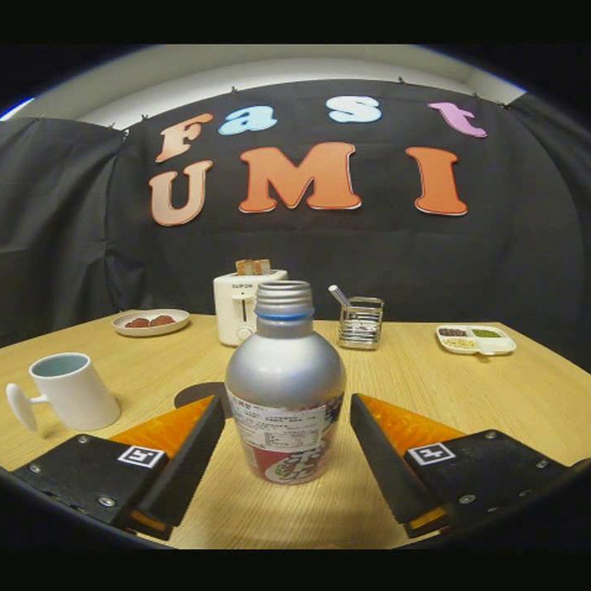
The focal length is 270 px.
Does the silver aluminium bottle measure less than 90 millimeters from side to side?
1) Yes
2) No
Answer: 1) Yes
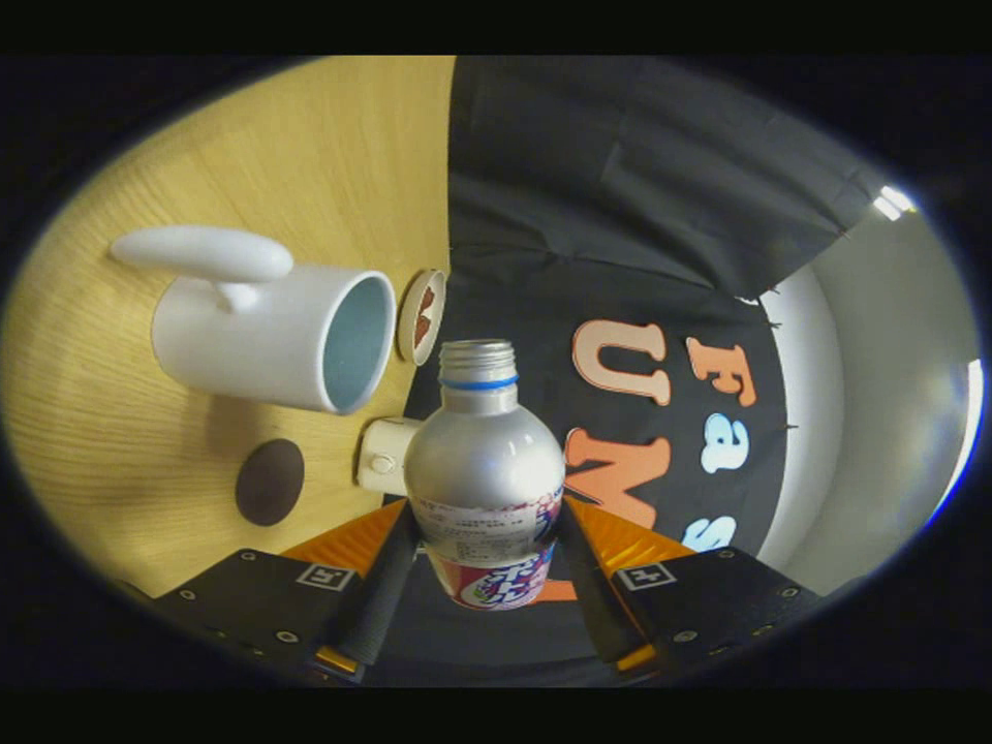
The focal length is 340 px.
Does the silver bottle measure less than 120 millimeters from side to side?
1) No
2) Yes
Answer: 2) Yes
